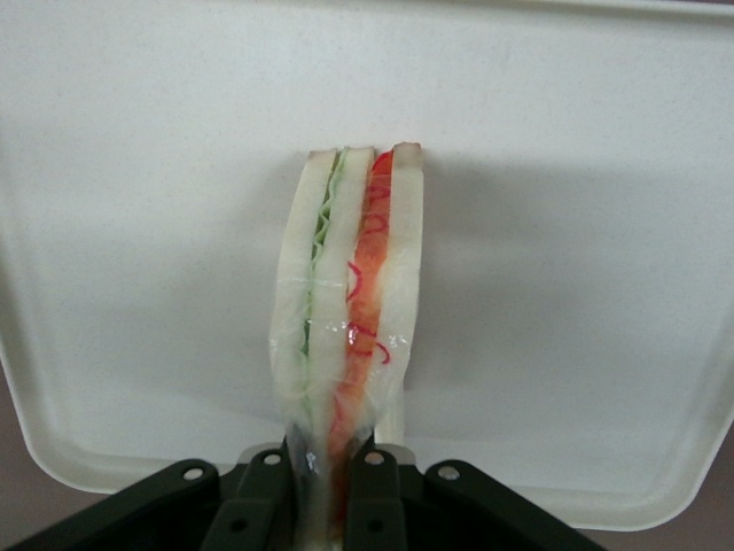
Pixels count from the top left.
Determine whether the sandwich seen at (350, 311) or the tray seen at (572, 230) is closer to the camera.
The sandwich.

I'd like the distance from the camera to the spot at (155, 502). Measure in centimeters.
About 9.9 cm.

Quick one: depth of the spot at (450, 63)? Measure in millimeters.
About 179 mm.

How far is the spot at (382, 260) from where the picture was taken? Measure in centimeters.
About 14.6 cm.

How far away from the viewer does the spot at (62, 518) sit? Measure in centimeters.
About 28.8 cm.

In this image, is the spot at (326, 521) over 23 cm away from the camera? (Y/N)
N.

